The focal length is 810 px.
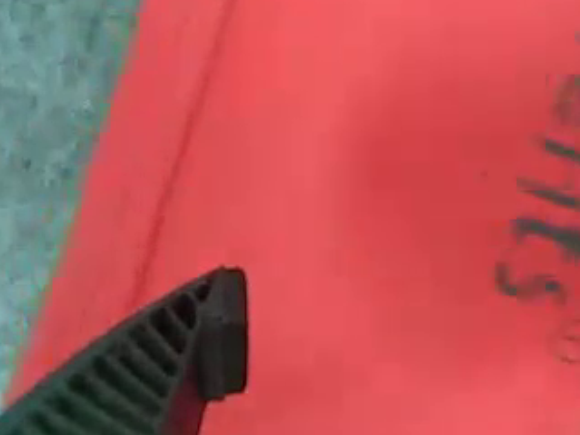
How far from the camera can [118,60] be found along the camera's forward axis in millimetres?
164

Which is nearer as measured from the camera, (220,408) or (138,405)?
(138,405)

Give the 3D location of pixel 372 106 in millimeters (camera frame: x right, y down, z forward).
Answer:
(16, -22, 157)

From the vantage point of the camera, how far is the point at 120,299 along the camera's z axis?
0.172 meters

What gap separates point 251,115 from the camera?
0.161 meters

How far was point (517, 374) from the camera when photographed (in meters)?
0.160

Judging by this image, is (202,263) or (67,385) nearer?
(67,385)

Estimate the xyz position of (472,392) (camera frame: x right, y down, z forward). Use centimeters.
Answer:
(3.6, 3.4, 16.3)

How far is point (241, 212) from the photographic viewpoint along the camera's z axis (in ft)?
0.541

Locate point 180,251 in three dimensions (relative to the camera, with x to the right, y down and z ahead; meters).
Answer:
(-0.022, 0.007, 0.168)

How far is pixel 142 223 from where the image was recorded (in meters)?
0.168

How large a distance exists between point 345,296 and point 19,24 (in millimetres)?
86

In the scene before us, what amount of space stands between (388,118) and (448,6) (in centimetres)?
2.4

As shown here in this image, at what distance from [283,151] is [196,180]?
0.062ft

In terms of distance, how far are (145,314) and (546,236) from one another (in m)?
0.079

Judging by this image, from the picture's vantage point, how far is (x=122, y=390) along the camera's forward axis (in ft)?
0.343

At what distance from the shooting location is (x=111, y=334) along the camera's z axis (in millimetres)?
112

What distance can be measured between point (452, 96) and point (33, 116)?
85 mm

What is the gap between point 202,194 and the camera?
166mm

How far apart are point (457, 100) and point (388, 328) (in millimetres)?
47
